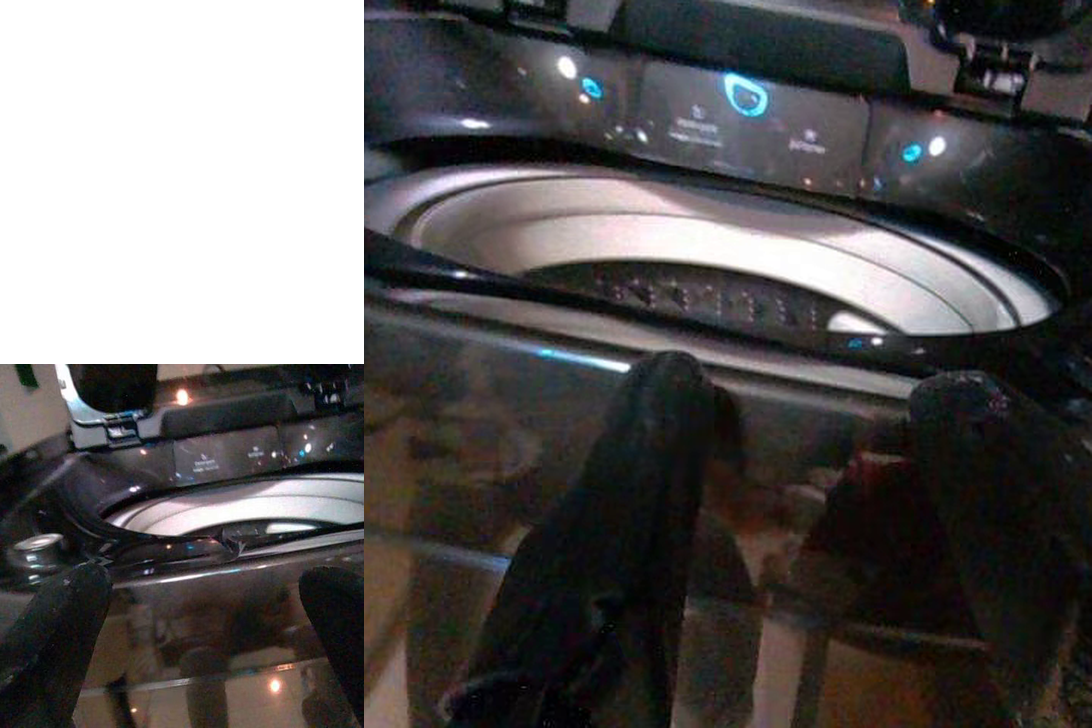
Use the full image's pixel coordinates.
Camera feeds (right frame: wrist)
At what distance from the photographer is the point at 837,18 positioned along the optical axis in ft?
1.397

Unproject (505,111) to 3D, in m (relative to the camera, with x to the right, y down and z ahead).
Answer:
(-0.168, -0.192, 0.479)

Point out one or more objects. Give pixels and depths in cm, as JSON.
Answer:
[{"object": "lit control panel", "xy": [740, 115], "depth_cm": 47.9}]

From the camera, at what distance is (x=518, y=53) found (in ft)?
1.571

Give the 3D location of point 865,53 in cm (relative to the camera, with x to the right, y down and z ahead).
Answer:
(9.8, -22.2, 43.4)

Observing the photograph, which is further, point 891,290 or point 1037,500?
point 891,290

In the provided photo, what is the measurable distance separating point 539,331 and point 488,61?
0.441 metres

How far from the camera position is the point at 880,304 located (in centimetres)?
56.6

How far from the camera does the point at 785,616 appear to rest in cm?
13.3

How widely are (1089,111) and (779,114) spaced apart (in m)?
0.222

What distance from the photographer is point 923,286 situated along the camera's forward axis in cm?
51.1

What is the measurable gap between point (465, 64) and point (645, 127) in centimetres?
13.5

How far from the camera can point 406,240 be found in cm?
39.4

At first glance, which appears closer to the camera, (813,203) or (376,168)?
(376,168)

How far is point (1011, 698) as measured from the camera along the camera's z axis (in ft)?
0.227

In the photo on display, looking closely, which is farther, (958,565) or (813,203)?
(813,203)

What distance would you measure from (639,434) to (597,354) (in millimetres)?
43

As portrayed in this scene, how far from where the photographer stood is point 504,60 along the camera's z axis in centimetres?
47.9
